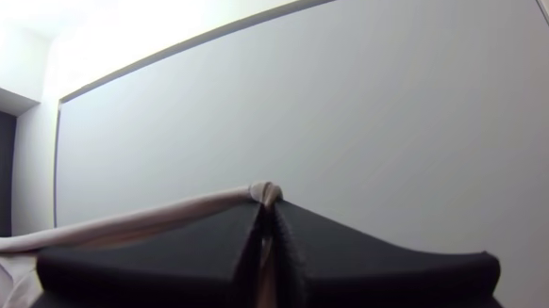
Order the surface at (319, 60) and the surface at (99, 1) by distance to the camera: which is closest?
surface at (319, 60)
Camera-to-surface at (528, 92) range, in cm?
61.4
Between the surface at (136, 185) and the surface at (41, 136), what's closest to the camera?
surface at (136, 185)
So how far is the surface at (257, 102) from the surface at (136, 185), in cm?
47.9
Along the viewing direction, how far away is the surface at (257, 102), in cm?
86.9
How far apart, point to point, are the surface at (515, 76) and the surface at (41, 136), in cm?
185.7
